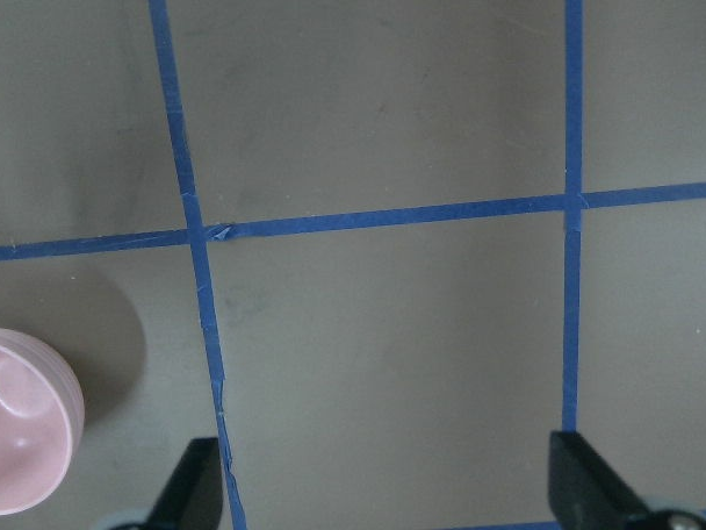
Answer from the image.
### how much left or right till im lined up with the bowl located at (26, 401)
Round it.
Just about 9 inches to the left.

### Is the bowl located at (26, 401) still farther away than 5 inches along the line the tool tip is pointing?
Yes.

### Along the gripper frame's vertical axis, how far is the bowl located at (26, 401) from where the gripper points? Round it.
You'd move 3 inches down.

